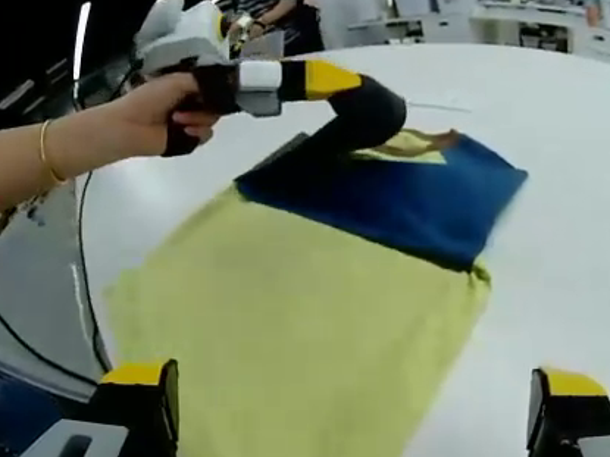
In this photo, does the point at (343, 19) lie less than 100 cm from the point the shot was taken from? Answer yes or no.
No
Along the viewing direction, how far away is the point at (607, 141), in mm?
252 mm
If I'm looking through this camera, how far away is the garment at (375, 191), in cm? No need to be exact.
32 cm
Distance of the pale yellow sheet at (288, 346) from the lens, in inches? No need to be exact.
8 in
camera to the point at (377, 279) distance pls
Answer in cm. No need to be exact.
23 cm
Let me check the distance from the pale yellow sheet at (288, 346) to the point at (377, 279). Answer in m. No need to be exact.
0.08 m
